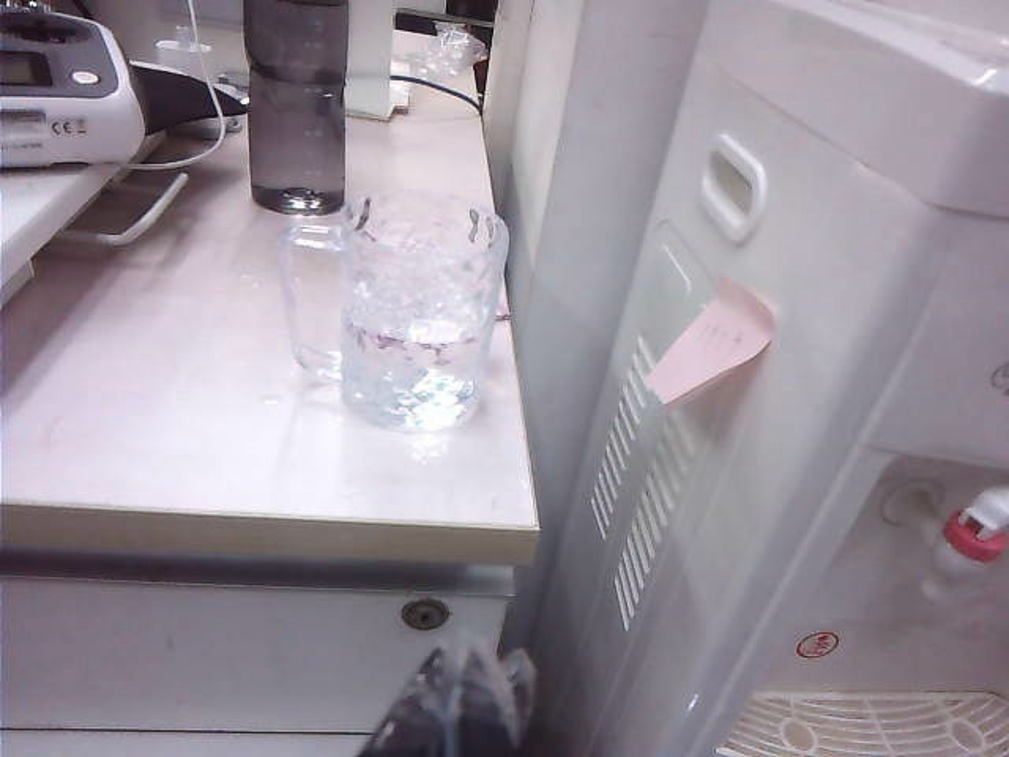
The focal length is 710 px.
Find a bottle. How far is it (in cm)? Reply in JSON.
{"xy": [295, 38], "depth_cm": 49.2}
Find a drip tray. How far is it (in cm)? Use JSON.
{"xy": [811, 724], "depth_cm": 46.3}
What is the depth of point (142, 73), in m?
0.543
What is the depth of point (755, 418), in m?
0.355
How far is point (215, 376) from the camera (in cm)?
37.3
